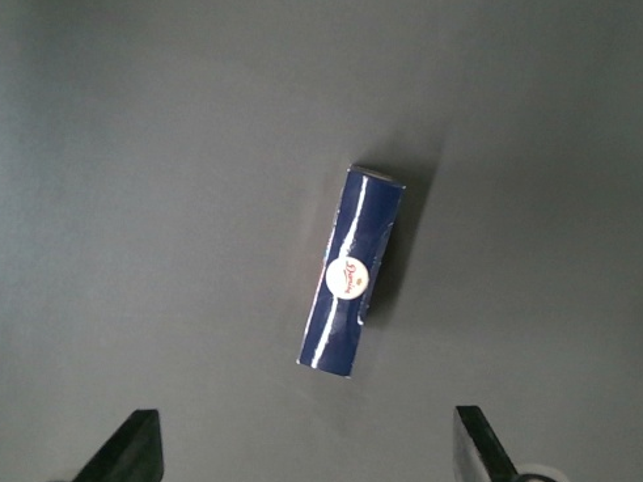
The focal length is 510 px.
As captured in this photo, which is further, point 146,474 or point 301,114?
point 301,114

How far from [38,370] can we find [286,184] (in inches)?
13.12

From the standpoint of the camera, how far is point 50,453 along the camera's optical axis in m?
0.563

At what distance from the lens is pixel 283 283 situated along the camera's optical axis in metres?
0.503

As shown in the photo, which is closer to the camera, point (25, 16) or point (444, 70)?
point (444, 70)

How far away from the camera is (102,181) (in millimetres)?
502

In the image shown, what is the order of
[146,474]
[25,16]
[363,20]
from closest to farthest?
[146,474] → [363,20] → [25,16]

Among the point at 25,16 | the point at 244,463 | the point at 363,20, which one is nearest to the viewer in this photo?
the point at 363,20

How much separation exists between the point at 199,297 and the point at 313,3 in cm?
29.9

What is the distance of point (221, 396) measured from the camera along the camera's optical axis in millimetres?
530

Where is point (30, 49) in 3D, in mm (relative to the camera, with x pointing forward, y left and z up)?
(487, 273, 181)

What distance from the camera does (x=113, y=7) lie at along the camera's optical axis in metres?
0.472

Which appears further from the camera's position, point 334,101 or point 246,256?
point 246,256

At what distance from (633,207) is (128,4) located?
49.9 cm

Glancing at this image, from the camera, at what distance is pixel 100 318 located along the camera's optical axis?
1.733 ft

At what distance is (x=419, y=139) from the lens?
46.6cm

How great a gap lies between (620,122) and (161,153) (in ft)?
1.391

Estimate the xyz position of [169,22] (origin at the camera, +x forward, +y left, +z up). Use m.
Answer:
(0.470, 0.139, 0.199)

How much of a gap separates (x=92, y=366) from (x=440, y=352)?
36.1 cm

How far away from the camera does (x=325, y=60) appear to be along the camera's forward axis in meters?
0.462

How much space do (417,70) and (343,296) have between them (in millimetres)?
225

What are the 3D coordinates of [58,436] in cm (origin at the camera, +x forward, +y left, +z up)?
(55.8, 28.6, -21.3)

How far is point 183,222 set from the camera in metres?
0.502
